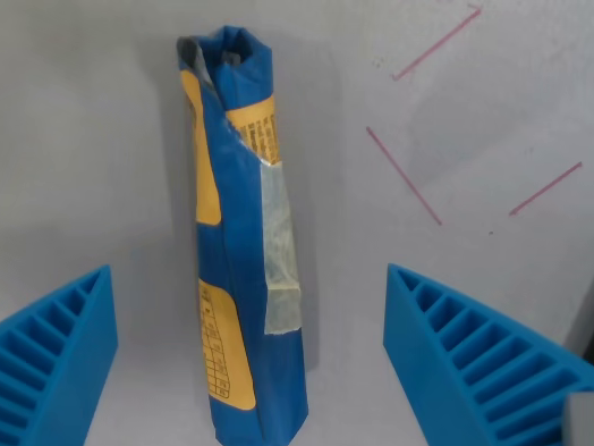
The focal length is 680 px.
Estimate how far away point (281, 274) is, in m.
0.220
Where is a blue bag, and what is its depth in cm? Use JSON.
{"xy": [249, 294], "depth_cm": 22.2}
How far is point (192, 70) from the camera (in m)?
0.197
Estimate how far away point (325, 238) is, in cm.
25.0
